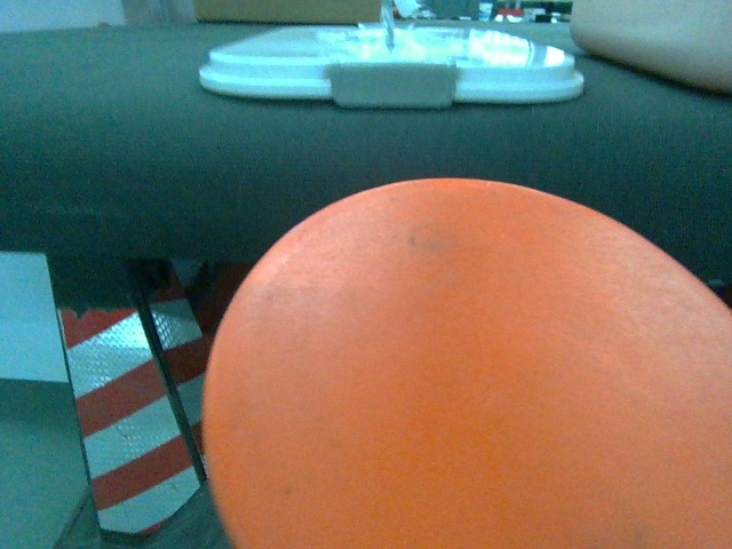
The depth of the surface at (118,121) is 233 mm.
The camera is separated from the surface at (447,494) by 51 mm.
As the crow flies, the surface at (236,191) to the surface at (447,494) is 183 mm.
Between the surface at (193,323) and the surface at (236,191), the one that lies farther from the camera is the surface at (193,323).
Measured from the camera, the farther of the surface at (321,72) and the surface at (125,363) is the surface at (125,363).
Along the camera's viewing axis, the surface at (345,82) is 220 mm out.
The surface at (193,323) and the surface at (345,82) sit about 570 mm from each other.
